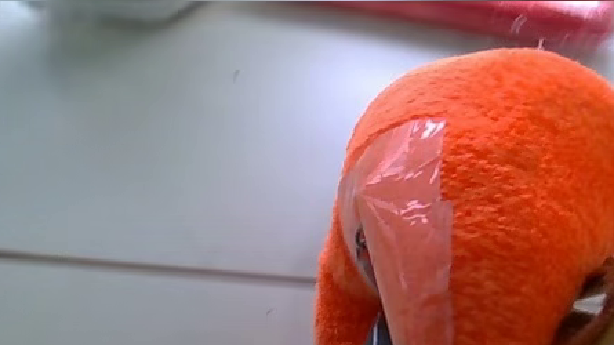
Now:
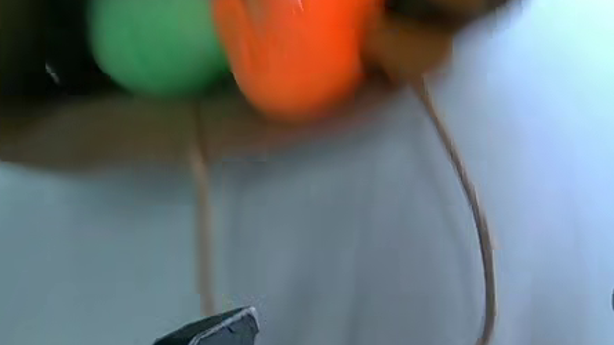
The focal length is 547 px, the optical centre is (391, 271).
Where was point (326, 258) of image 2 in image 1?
out of view
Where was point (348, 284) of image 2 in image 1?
out of view
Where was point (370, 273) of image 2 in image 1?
out of view
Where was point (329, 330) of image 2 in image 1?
out of view
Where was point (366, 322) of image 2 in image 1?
out of view
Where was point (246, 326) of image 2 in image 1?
on the gripper
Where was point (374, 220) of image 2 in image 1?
out of view
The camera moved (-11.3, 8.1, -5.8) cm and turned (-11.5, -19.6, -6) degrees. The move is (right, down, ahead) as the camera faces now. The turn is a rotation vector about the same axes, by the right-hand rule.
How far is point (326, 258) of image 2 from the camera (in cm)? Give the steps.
In image 1: out of view, so can't triangulate
Estimated depth ≈ 17.5 cm
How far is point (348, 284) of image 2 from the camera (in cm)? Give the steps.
In image 1: out of view, so can't triangulate
Estimated depth ≈ 16.9 cm
